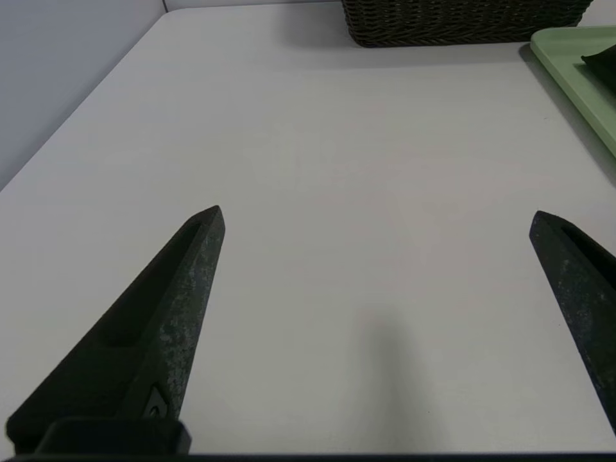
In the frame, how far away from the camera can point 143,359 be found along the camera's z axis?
2.90 inches

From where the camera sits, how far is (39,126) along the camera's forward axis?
35.3 centimetres

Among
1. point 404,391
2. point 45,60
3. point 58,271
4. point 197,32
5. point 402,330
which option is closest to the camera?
point 404,391

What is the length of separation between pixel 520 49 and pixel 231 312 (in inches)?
15.19

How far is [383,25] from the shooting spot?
40.5 centimetres

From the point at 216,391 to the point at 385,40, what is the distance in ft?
1.237

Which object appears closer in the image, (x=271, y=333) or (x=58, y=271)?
(x=271, y=333)

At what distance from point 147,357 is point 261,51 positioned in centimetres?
43.0

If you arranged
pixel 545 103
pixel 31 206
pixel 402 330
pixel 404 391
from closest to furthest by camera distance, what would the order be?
pixel 404 391 → pixel 402 330 → pixel 31 206 → pixel 545 103

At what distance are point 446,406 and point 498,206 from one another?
13.1 centimetres

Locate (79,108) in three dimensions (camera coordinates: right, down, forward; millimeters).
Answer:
(-204, -110, 389)

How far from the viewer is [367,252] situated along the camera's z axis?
0.228 metres

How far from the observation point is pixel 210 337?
0.201 m

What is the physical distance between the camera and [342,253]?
0.229 meters

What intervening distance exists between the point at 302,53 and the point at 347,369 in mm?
353

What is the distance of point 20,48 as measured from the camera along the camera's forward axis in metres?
0.335

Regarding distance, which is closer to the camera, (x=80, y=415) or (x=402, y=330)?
(x=80, y=415)

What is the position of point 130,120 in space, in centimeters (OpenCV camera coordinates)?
(-15.0, -9.4, 36.5)

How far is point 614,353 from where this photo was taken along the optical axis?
8.0cm

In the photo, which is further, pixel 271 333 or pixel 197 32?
pixel 197 32

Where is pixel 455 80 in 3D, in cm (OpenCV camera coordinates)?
(13.3, -13.5, 36.2)

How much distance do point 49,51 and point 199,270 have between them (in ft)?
1.187

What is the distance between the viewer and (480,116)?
0.316m
